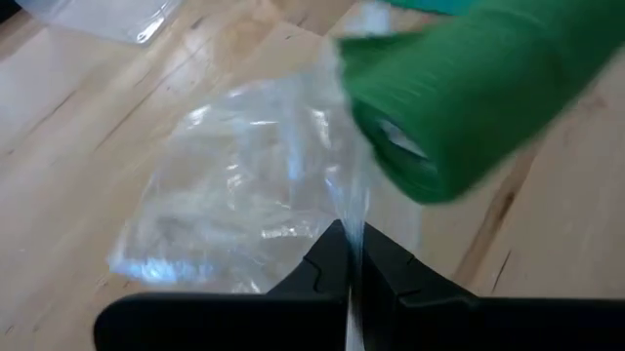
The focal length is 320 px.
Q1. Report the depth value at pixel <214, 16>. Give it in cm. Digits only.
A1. 28.6

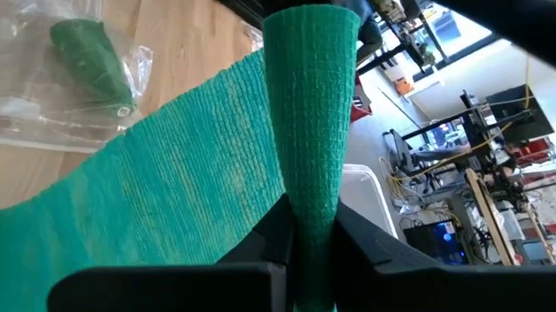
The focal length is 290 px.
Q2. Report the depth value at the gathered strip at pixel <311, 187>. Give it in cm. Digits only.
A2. 8.5

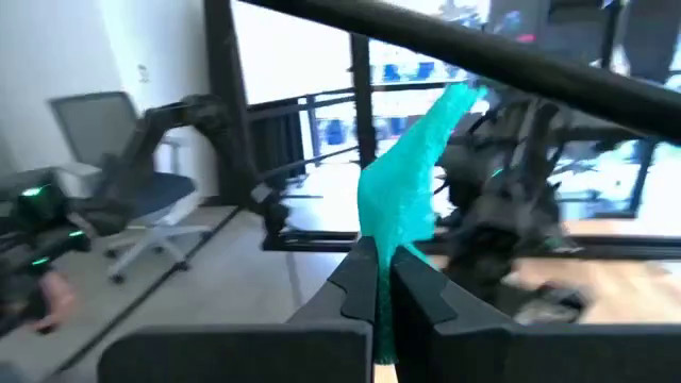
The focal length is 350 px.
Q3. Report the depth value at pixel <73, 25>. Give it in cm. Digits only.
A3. 233.4

